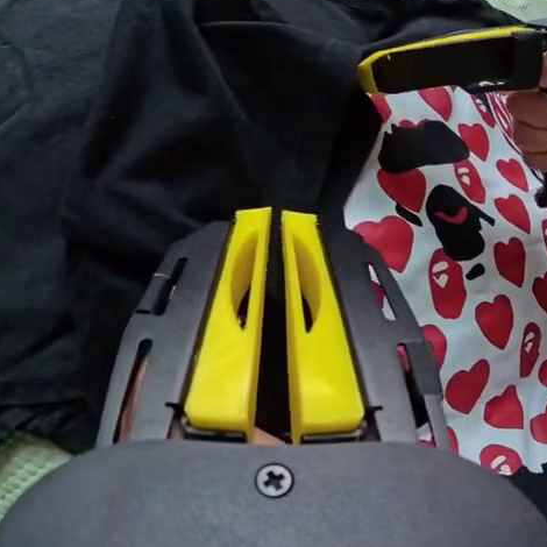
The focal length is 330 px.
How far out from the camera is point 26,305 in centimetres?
15.3

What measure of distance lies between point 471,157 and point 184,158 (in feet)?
0.89

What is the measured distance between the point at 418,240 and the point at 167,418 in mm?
220

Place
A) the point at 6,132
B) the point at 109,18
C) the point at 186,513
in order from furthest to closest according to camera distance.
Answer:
the point at 109,18, the point at 6,132, the point at 186,513

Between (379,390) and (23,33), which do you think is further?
(23,33)

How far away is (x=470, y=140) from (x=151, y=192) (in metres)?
0.30

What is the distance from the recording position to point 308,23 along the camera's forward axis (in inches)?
10.01

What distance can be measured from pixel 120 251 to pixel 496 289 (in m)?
0.28

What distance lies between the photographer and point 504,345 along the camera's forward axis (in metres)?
0.23

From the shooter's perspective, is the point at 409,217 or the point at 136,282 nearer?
the point at 136,282

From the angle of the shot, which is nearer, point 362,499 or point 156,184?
point 362,499

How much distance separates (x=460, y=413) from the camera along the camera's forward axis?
218 mm

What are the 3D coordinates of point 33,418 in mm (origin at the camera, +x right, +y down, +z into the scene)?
(-135, 86, 148)

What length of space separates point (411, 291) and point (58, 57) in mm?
313

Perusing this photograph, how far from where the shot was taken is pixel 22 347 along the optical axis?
0.15 m

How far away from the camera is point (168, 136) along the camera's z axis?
17.8cm

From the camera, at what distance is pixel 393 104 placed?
0.25 meters

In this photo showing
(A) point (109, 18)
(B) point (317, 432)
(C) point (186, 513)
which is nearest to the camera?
(C) point (186, 513)

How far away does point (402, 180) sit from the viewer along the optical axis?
0.809ft

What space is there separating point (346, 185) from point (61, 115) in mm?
206

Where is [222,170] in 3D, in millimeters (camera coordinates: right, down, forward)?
(-32, -64, 196)

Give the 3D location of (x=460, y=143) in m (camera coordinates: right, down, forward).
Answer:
(0.185, -0.123, 0.273)

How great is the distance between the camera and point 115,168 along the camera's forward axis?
16.8 centimetres
